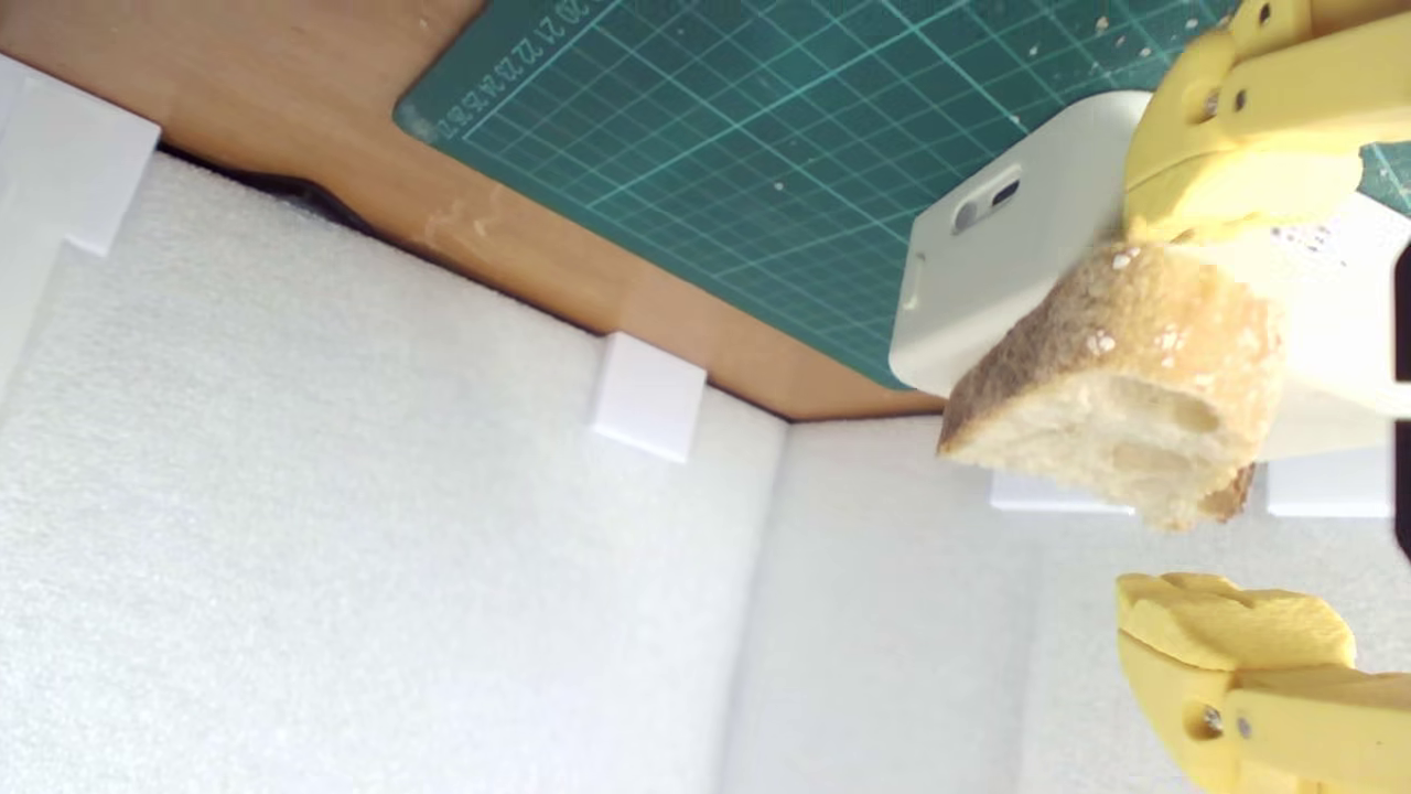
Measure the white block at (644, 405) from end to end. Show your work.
Physical size ≈ 6.7 cm
Edges: (635, 445), (659, 350)
Size in pixels = √((659 - 635)² + (445 - 350)²) = 98 px
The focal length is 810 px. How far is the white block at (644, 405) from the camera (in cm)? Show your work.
Distance from the camera = focal length × physical size / size in pixels = 810 × 6.7 / 98 = 55.4 cm
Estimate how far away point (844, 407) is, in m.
0.58
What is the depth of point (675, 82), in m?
0.28
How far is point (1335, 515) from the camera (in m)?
0.35
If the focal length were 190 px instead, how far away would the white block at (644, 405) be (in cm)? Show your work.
Distance from the camera = focal length × physical size / size in pixels = 190 × 6.7 / 98 = 13.0 cm
